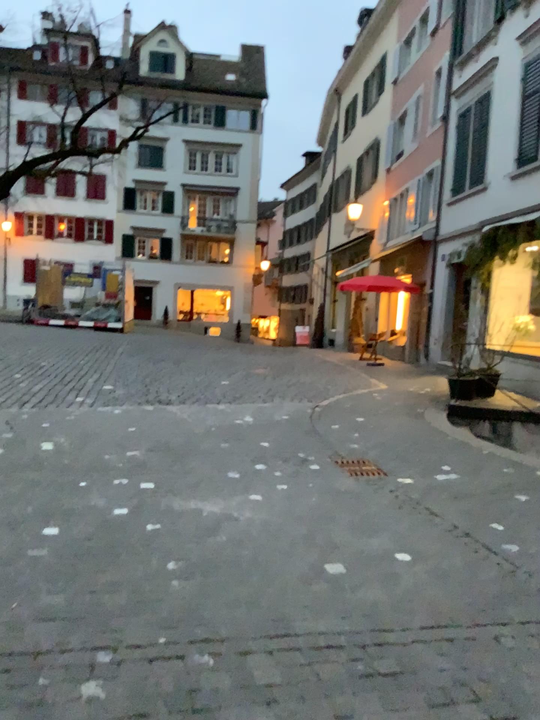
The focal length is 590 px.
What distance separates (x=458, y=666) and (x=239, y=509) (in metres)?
1.96

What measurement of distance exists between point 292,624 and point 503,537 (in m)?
1.92

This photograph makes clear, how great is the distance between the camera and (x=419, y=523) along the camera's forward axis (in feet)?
13.2

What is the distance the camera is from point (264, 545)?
343cm

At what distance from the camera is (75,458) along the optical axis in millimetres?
4816

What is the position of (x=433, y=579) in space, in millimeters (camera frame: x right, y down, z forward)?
(875, 1211, 3146)

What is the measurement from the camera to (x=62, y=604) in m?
2.56

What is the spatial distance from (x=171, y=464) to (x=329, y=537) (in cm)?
178

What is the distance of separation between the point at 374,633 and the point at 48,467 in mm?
2949

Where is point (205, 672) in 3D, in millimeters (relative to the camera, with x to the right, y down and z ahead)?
(-233, 1174, 2166)

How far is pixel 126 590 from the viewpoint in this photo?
2.73 metres

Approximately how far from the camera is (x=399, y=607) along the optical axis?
280 centimetres

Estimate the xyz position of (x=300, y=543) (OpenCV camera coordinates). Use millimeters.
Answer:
(191, 1138, 3523)

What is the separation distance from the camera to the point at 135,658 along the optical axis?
2211 millimetres

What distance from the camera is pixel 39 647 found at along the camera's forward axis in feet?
7.35

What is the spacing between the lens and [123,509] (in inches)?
151
